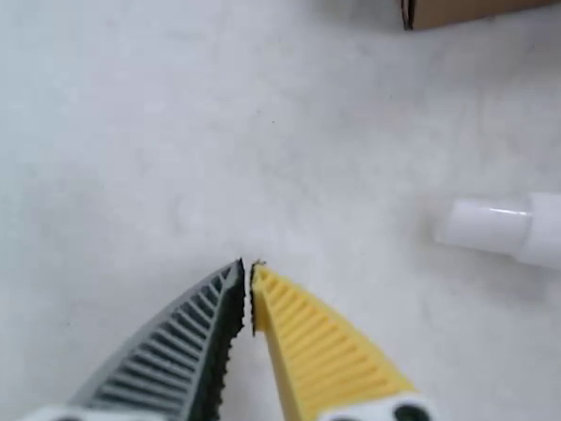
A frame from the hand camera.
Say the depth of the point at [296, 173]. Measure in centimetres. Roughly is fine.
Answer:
~19 cm
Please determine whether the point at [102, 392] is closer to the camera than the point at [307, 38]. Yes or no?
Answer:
yes
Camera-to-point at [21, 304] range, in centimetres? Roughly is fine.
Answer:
~20 cm
